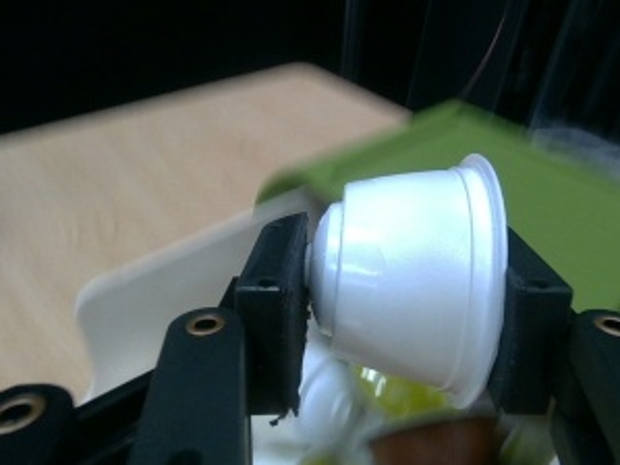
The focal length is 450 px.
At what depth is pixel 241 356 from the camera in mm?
65

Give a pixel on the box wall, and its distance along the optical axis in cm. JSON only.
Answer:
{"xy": [160, 285], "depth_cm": 17.4}

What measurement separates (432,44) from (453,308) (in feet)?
5.072

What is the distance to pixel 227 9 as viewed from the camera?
116.0cm

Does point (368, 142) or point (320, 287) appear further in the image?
point (368, 142)

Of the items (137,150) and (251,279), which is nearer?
(251,279)

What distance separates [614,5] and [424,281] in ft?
7.404

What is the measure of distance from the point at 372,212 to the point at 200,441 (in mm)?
52

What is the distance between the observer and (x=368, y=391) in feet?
0.590

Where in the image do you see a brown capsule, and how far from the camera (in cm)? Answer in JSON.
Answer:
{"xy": [438, 451], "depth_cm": 13.7}

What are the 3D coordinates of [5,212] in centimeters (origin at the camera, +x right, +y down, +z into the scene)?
(-23.5, -1.5, 36.0)

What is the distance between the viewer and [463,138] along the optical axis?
0.764 ft

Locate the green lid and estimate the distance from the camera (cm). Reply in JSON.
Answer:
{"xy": [585, 216], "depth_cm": 18.2}

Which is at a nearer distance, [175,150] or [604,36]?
[175,150]

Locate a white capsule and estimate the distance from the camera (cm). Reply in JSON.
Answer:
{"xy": [411, 281], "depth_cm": 8.1}

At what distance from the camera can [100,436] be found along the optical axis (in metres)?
0.066

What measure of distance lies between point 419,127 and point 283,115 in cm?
31.6

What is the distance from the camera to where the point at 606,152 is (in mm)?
1817

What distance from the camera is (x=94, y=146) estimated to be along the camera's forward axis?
44.6 centimetres

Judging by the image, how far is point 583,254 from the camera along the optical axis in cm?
16.2

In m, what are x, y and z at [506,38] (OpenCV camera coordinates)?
(0.604, -0.594, 1.339)
